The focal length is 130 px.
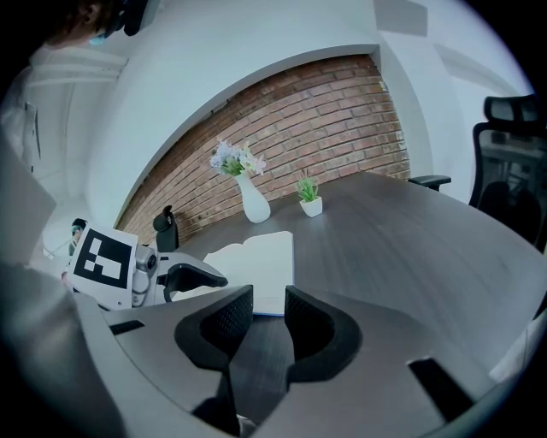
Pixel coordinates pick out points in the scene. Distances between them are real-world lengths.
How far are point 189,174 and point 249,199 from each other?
69.1 cm

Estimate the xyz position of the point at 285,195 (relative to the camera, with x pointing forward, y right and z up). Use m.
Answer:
(0.779, 0.099, 0.170)

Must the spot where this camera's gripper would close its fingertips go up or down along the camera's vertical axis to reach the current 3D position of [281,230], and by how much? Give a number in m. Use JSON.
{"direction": "up", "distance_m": 0.030}

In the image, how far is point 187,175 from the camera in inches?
33.61

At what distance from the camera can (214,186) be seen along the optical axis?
0.848 meters

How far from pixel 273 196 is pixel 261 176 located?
0.142 meters

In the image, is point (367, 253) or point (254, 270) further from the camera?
point (254, 270)

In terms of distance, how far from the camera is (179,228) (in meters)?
1.096

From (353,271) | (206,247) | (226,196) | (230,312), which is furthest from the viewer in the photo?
(226,196)

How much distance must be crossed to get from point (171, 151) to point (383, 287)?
4.257ft

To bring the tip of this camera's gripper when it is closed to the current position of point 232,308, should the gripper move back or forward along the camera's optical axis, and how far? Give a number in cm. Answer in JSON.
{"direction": "back", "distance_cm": 3.8}

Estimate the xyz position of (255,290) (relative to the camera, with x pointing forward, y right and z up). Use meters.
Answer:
(0.197, -0.023, -0.111)

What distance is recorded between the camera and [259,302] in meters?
0.172

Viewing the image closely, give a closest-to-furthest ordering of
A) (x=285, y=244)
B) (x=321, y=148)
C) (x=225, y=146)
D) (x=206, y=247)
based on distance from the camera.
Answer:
(x=285, y=244), (x=225, y=146), (x=206, y=247), (x=321, y=148)

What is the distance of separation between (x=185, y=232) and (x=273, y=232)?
3.499ft

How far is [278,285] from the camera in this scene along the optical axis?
19.0cm

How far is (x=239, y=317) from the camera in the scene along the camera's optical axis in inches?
2.99

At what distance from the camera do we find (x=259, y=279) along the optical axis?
0.219 metres

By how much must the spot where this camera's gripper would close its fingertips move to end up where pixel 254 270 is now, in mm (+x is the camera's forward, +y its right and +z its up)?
(140, -24, -42)

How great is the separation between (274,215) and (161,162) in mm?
1103

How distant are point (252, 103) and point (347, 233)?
0.832m

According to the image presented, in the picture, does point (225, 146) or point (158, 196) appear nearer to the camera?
point (225, 146)

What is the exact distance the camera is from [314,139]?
2.015ft

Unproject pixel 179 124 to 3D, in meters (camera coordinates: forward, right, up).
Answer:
(0.572, -0.544, 0.597)

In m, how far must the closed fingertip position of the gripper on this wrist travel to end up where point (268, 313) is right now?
0.080

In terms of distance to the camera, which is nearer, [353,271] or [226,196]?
[353,271]

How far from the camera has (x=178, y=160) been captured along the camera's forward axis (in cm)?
81.3
